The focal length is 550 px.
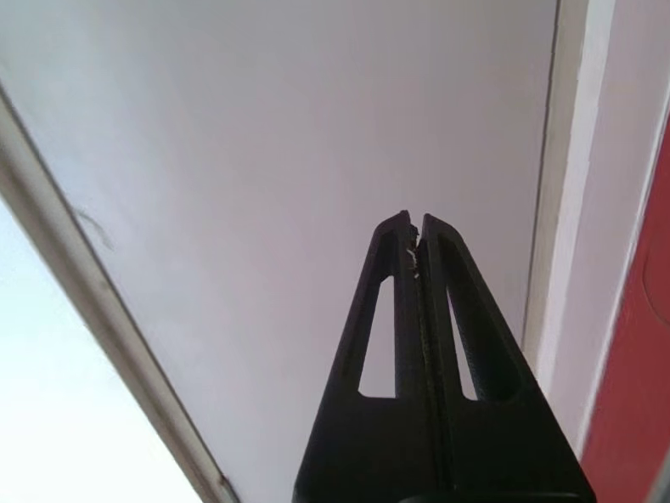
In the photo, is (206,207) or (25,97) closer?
(25,97)

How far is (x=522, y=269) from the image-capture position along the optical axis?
73.8 centimetres

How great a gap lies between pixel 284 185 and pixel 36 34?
24.9cm

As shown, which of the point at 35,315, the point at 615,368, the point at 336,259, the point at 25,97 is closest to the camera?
the point at 25,97

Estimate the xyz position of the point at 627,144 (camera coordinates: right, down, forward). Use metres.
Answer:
(0.328, -0.120, 0.602)

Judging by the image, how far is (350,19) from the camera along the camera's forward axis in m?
0.503

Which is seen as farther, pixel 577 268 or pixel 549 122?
pixel 577 268

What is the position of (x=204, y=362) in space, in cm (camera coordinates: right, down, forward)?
(-16.7, 14.1, 71.2)

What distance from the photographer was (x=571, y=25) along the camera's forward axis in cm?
54.5

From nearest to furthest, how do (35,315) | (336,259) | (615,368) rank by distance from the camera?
1. (35,315)
2. (336,259)
3. (615,368)

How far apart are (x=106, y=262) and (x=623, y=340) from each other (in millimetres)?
693

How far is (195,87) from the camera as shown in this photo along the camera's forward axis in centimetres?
50.9

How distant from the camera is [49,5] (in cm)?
44.7

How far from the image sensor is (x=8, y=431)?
658 mm

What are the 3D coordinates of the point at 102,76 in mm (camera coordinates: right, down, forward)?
(-200, -151, 486)

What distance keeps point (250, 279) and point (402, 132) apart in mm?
240

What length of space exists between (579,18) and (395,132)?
8.47 inches

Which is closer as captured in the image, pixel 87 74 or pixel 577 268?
pixel 87 74

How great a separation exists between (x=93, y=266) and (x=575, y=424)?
2.623 ft

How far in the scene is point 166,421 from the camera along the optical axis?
0.747 metres

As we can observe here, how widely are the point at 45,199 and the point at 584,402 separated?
832mm

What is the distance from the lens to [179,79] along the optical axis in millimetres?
502

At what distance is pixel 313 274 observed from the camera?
0.665 meters
